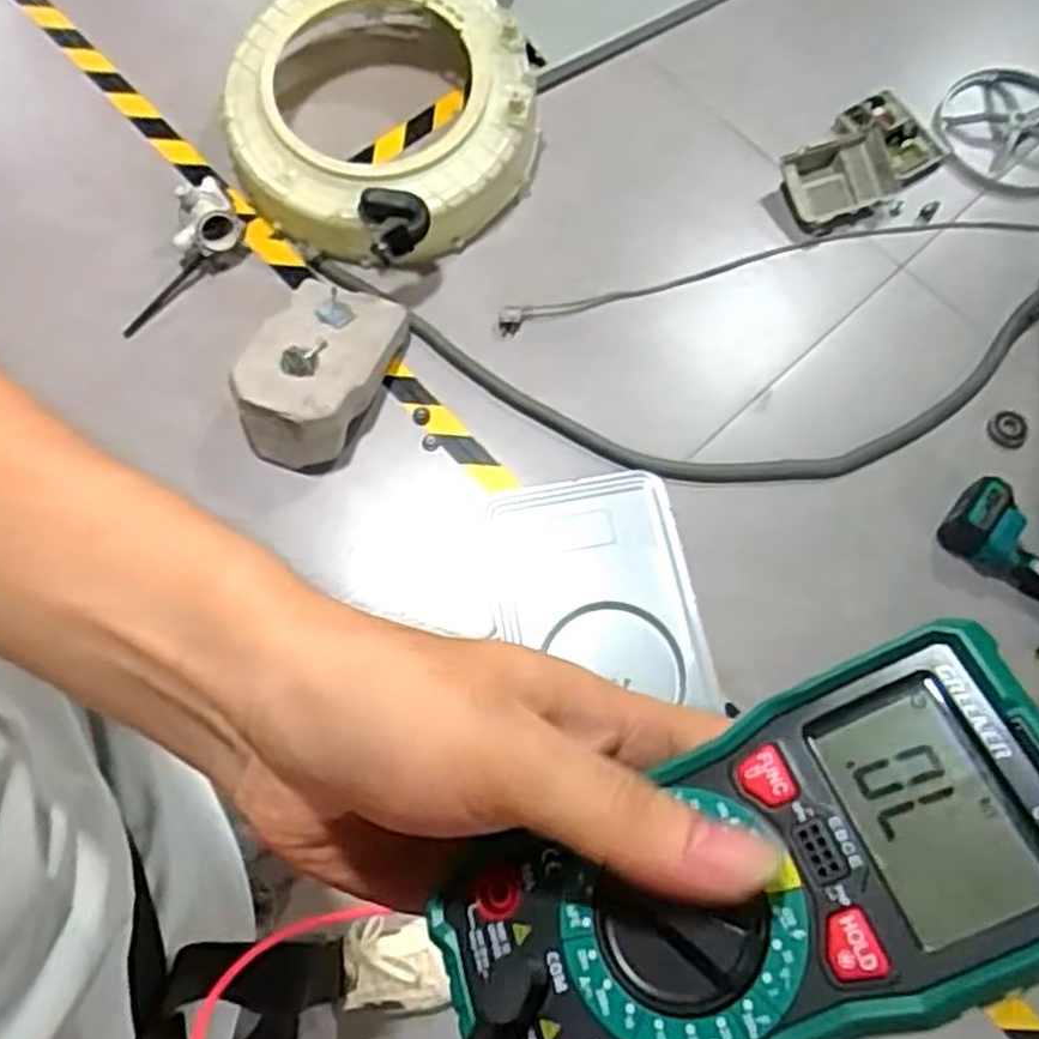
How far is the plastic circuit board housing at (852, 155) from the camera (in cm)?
159.7
